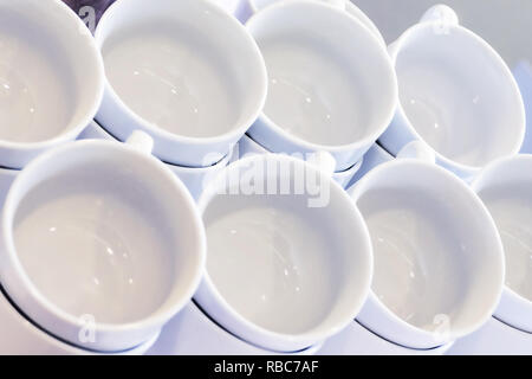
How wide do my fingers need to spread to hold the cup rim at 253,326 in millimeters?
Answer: roughly 80 millimetres
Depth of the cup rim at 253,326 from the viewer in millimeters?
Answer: That's 503 millimetres.
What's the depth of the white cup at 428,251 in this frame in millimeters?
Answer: Depth: 606 millimetres.
